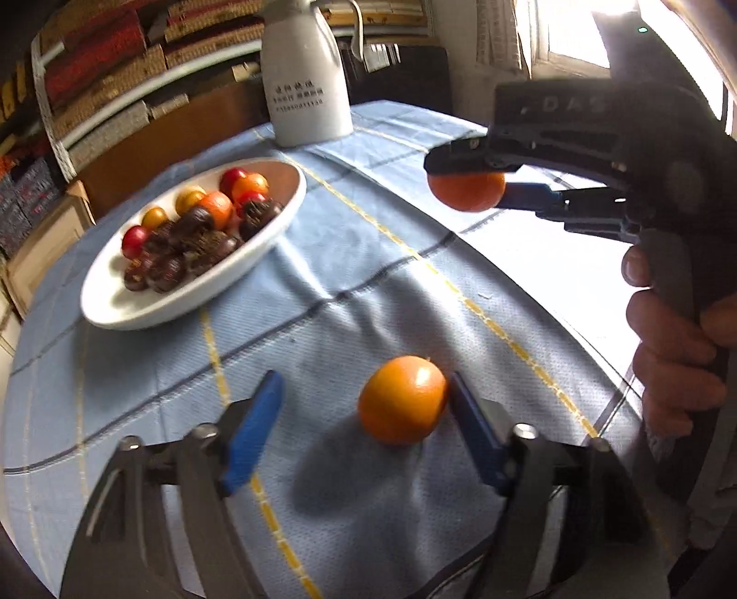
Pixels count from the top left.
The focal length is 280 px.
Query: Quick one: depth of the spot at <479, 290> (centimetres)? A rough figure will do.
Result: about 17 cm
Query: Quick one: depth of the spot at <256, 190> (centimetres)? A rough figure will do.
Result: about 24 cm
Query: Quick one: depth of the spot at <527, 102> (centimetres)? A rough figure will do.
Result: about 6 cm
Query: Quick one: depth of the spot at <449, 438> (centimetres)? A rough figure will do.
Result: about 12 cm
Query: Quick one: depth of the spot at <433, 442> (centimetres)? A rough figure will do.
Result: about 12 cm
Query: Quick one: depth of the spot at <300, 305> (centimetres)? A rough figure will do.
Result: about 18 cm
